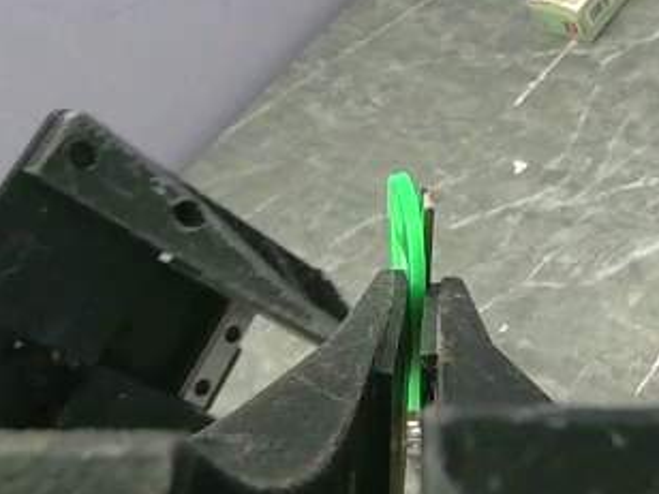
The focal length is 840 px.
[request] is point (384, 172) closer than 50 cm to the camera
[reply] nope
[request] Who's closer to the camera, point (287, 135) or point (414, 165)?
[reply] Point (414, 165) is nearer the lens.
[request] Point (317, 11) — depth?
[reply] About 87.9 cm from the camera.
